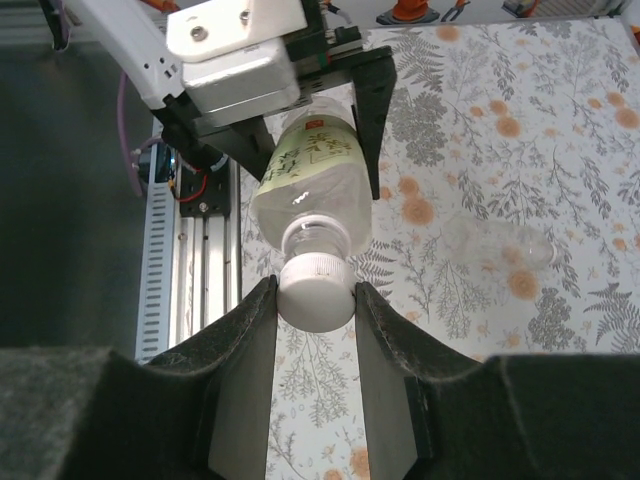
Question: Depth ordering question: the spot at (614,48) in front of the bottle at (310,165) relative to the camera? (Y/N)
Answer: N

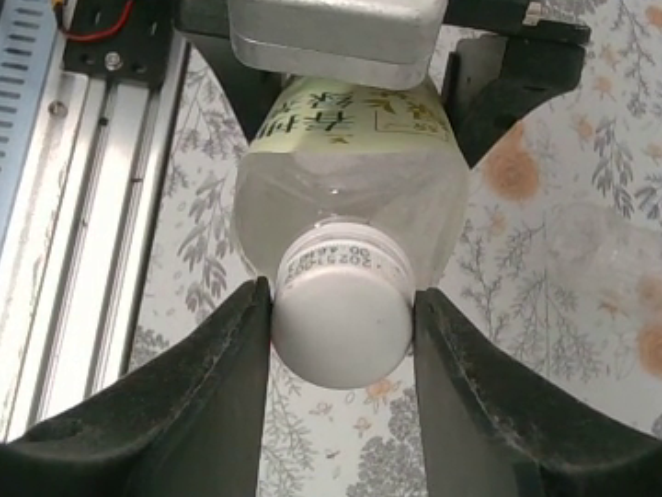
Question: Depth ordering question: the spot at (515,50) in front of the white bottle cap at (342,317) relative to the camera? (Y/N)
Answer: N

